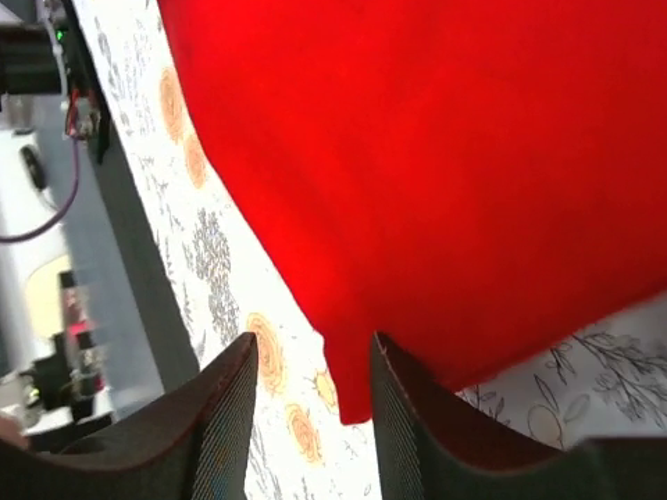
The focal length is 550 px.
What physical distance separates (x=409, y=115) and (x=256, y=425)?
200mm

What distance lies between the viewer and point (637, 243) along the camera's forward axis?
98 mm

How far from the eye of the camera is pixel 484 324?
0.431 feet

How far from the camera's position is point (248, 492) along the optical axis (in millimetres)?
316

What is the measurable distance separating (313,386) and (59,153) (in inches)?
25.55

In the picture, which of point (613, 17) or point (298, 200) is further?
point (298, 200)

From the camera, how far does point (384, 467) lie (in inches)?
4.29

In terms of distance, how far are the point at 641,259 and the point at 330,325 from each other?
0.354 feet

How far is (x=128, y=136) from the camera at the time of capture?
1.285 feet

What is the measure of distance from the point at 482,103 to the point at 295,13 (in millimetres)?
73

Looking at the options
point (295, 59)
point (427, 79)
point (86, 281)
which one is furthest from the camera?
point (86, 281)

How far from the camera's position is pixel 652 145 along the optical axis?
0.303 ft

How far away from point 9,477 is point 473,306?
0.11 meters

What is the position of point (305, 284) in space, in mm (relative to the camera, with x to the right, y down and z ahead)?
(-10, 12, 194)

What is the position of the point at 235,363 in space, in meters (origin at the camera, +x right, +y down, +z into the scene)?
(-0.021, 0.024, 0.115)

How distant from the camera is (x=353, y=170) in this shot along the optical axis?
0.523 ft

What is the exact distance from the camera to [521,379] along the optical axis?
0.417ft

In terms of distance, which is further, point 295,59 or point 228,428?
point 295,59

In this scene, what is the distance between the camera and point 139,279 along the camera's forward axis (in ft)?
1.48

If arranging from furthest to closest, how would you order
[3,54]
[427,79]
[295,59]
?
[3,54]
[295,59]
[427,79]

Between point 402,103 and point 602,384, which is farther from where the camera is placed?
point 402,103

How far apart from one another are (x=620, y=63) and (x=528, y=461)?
68mm

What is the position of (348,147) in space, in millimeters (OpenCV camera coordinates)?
(4, -29, 159)
